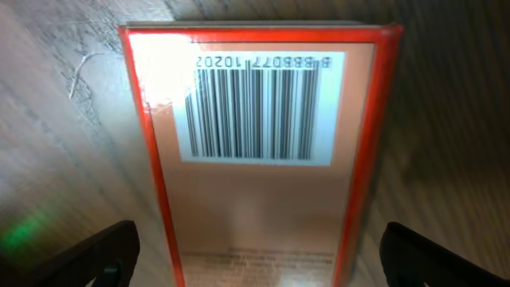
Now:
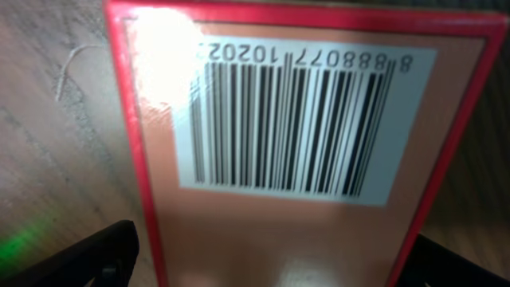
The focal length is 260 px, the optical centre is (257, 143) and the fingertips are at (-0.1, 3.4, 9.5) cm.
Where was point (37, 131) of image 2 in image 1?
[52, 122]
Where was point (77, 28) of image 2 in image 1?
[88, 38]
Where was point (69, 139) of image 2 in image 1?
[79, 130]
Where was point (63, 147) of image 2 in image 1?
[74, 136]
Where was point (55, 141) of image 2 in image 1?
[67, 131]
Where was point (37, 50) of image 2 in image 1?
[55, 56]
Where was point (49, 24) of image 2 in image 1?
[66, 35]
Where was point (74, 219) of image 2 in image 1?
[81, 200]
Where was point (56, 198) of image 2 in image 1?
[66, 182]
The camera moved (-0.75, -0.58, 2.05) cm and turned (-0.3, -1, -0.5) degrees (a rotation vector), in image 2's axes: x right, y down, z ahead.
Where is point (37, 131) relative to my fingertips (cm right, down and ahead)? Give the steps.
Match in image 1: (52, 122)
Lens distortion: small
Corrected for the turn = (52, 122) rotated by (0.3, 1, 0.5) degrees = (59, 119)
Shift in x = 59 - 37 = 22 px
Pixels from centre = 59 - 257 = -198 px
Depth = (focal length × move right - pixels from centre × move ahead) / shift = (260 × (-0.75) - (-198) × 2.05) / 22 = (-195 - (-405.9)) / 22 = 210.9 / 22 = 9.6 cm
Right of the camera = (x - centre x) × depth / focal length = (37 - 257) × 9.6 / 260 = -8.1 cm
Down from the camera = (y - centre y) × depth / focal length = (131 - 143) × 9.6 / 260 = -0.4 cm
Offset = (right, down, depth) - fingertips = (-8.1, -0.4, 9.6) - (-0.1, 3.4, 9.5) = (-8.0, -3.8, 0.1) cm
Between the fingers? no
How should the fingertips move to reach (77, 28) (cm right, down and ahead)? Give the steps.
Match in image 1: (88, 38)
Lens distortion: small
Corrected for the turn = (88, 38) rotated by (0.3, 1, 0.5) degrees = (95, 36)
Shift in x = 95 - 77 = 18 px
Pixels from centre = 95 - 257 = -162 px
Depth = (focal length × move right - pixels from centre × move ahead) / shift = (260 × (-0.75) - (-162) × 2.05) / 18 = (-195 - (-332.1)) / 18 = 137.1 / 18 = 7.6 cm
Right of the camera = (x - centre x) × depth / focal length = (77 - 257) × 7.6 / 260 = -5.3 cm
Down from the camera = (y - centre y) × depth / focal length = (28 - 143) × 7.6 / 260 = -3.4 cm
Offset = (right, down, depth) - fingertips = (-5.3, -3.4, 7.6) - (-0.1, 3.4, 9.5) = (-5.2, -6.8, -1.9) cm
Between the fingers? no
